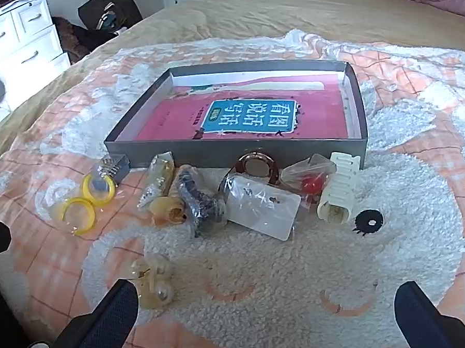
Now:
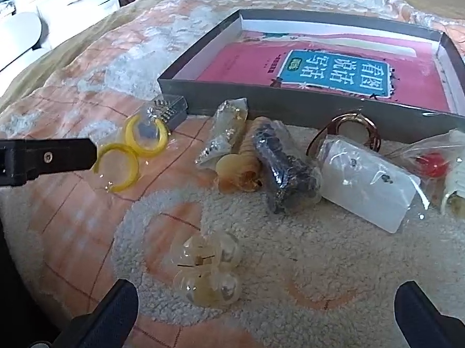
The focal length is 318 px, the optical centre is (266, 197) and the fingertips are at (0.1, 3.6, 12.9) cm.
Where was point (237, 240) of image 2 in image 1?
[169, 259]
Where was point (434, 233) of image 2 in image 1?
[318, 236]
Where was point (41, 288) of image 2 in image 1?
[30, 316]
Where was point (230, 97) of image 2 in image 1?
[160, 152]
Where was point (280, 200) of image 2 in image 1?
[197, 227]
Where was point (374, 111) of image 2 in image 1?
[273, 148]
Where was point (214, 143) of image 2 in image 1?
[149, 190]
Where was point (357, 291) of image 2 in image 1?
[256, 285]
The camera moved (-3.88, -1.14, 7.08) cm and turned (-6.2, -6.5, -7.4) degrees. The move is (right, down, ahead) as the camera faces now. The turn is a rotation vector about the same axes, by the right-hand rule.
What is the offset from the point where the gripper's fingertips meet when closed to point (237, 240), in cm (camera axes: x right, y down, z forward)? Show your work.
Same point in image 1: (169, 259)
Lens distortion: too large to triangulate
Depth ≈ 18.6 cm
Right of the camera = (x - centre x) · depth / focal length = (237 - 266) · 18.6 / 318 = -1.7 cm
Down from the camera = (y - centre y) · depth / focal length = (240 - 197) · 18.6 / 318 = 2.5 cm
Offset = (right, down, depth) - fingertips = (-1.7, 2.5, 18.6) - (0.1, 3.6, 12.9) = (-1.8, -1.1, 5.7) cm
Between the fingers? no
